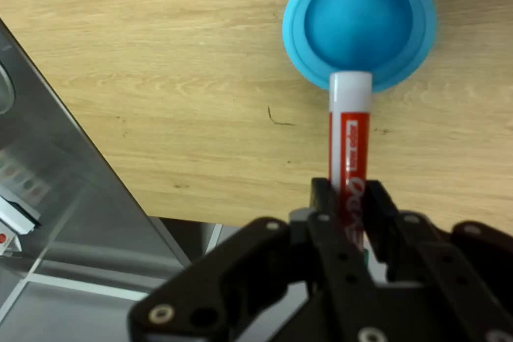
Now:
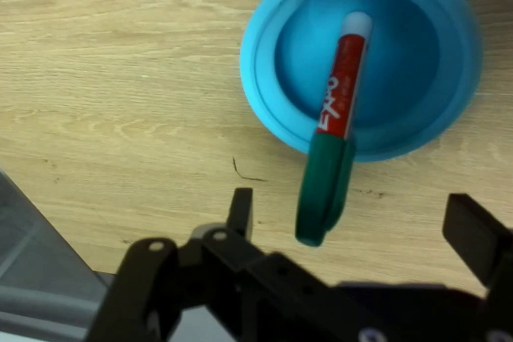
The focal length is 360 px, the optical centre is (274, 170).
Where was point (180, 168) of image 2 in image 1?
[225, 117]
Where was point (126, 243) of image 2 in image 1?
[177, 188]
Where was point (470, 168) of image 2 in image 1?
[452, 105]
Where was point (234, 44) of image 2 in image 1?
[271, 15]
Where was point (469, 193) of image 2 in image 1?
[453, 126]
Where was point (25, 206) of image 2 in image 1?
[96, 159]
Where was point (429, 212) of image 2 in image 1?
[424, 144]
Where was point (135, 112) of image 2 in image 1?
[193, 73]
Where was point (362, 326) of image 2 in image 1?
on the gripper
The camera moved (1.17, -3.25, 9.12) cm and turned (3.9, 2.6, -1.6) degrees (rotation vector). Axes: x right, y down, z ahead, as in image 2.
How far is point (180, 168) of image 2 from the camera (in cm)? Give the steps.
Same point in image 1: (225, 117)
Lens distortion: small
Corrected for the turn = (225, 117) rotated by (-3.9, -2.6, 1.6) degrees = (210, 140)
Shift in x = 210 - 180 = 30 px
Pixels from centre = 210 - 274 = -64 px
Depth = (focal length * move right - pixels from centre * move ahead) / shift = (360 * 1.17 - (-64) * 9.12) / 30 = (421.2 - (-583.68)) / 30 = 1004.88 / 30 = 33.5 cm
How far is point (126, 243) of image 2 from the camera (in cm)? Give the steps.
Same point in image 1: (177, 188)
Lens distortion: small
Corrected for the turn = (177, 188) rotated by (-3.9, -2.6, 1.6) degrees = (158, 210)
Shift in y = 210 - 243 = -33 px
Pixels from centre = 210 - 170 = 40 px
Depth = (focal length * move down - pixels from centre * move ahead) / shift = (360 * (-3.25) - 40 * 9.12) / (-33) = (-1170 - 364.8) / (-33) = -1534.8 / (-33) = 46.5 cm
